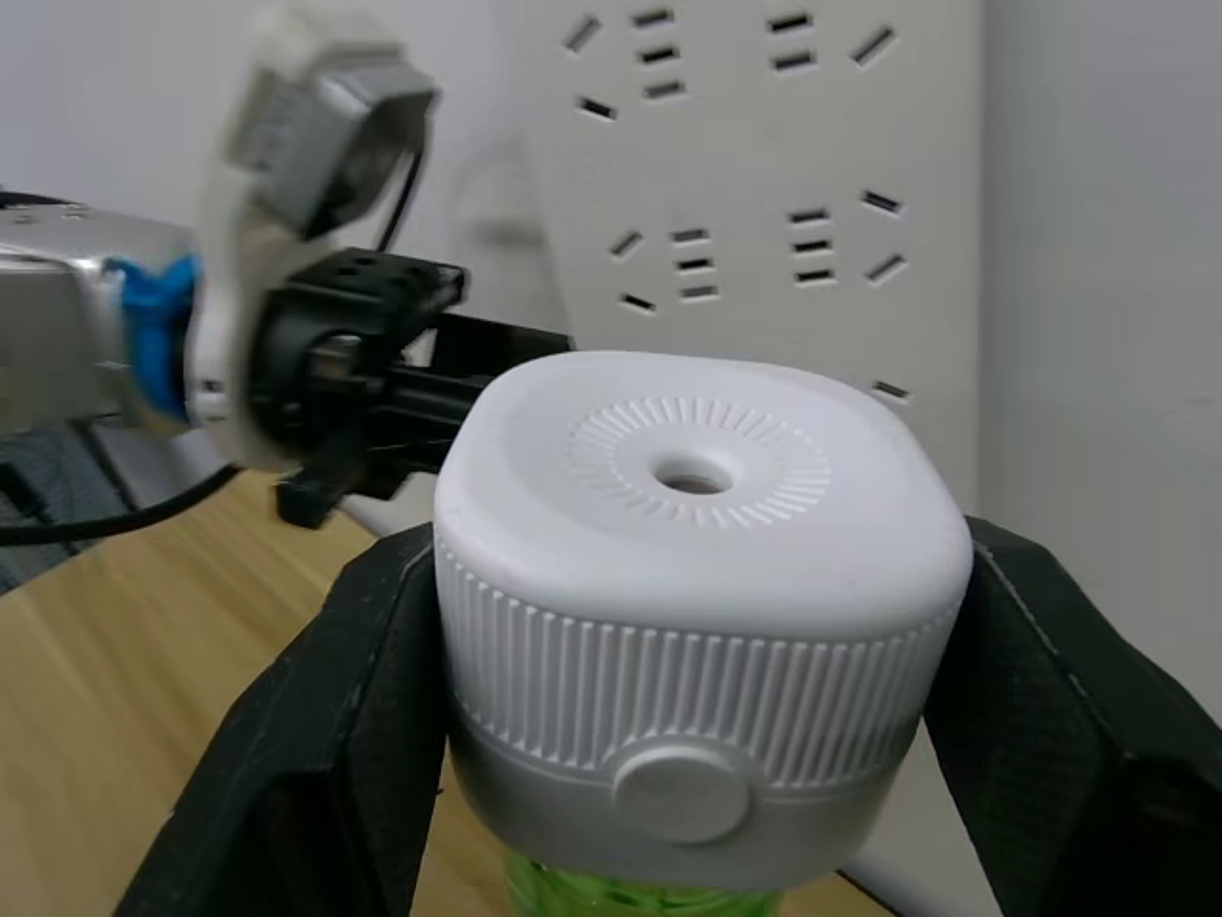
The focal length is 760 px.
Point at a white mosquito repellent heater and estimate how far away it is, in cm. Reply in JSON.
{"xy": [695, 574], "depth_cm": 6.6}
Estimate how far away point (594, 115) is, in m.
0.147
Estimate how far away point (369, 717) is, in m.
0.063
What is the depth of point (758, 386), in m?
0.104
